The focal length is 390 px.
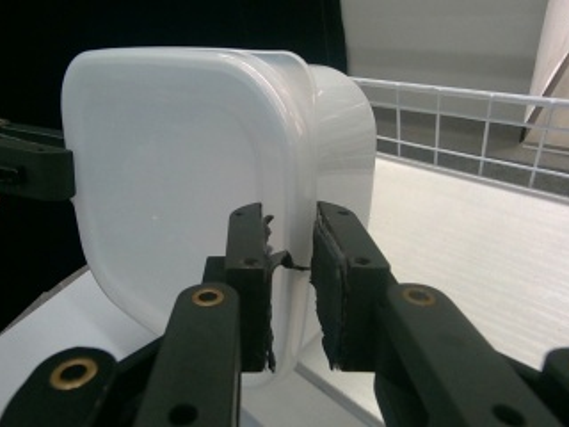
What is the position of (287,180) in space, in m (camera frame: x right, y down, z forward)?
(0.001, -0.009, 0.105)

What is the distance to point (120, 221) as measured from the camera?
18.1 cm

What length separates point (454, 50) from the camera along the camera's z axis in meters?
1.599

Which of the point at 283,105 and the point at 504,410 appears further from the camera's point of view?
the point at 283,105

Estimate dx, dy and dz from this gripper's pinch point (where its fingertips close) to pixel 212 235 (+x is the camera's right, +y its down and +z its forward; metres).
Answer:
(-0.029, 0.002, 0.037)

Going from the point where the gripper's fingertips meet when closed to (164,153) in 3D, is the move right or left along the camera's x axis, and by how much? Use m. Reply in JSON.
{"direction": "left", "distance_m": 0.048}

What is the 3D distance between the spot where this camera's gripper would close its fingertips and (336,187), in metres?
0.037

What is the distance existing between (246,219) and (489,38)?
1727 millimetres

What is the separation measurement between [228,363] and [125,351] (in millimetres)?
437

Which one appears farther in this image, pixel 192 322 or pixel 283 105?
pixel 283 105

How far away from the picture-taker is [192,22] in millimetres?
1176

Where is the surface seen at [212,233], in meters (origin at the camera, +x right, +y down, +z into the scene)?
(-0.028, 0.008, 0.149)

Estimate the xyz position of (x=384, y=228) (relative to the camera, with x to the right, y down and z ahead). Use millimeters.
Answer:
(53, 8, 212)

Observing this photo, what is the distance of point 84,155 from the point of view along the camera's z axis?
0.177 metres

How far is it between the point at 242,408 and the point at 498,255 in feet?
0.840

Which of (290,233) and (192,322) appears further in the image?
(290,233)

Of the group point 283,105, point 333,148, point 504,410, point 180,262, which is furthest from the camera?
point 180,262

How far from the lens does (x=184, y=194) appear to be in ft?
0.497

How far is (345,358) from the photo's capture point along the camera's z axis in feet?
0.260

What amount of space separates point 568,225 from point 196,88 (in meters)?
0.187

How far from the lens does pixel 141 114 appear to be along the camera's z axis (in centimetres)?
14.9

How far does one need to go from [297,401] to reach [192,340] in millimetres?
318

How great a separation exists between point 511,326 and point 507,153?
5.413 ft

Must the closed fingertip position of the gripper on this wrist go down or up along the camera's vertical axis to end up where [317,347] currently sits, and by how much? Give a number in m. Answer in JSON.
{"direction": "down", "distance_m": 0.052}

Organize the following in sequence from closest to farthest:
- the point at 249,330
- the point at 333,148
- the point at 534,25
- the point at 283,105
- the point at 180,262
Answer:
the point at 249,330 < the point at 283,105 < the point at 333,148 < the point at 180,262 < the point at 534,25

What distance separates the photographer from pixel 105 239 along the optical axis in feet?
0.628

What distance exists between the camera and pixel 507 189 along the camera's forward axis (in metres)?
0.221
